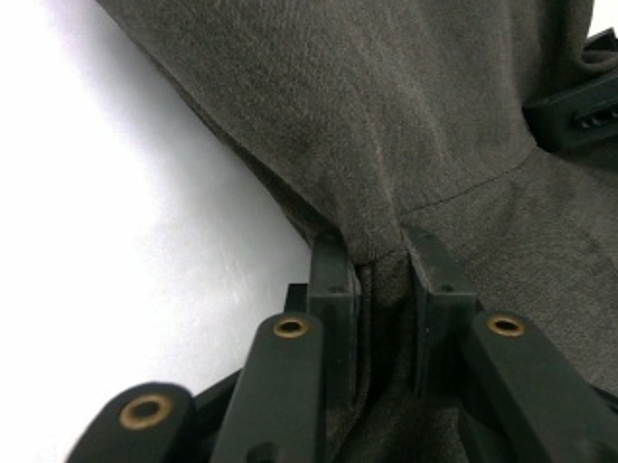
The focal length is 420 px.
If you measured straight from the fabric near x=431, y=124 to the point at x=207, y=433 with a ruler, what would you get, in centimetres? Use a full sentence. The distance of the fabric near x=431, y=124 from the point at x=207, y=433 is about 10.6 cm.
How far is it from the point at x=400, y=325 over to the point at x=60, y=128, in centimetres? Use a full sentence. Taking depth into account, the point at x=400, y=325 and the point at x=60, y=128 are 11.8 cm apart.
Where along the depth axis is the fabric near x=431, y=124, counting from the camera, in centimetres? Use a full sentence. Relative to the camera, the fabric near x=431, y=124 sits at a depth of 12.8 cm.
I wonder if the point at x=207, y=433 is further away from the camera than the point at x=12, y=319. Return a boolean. false
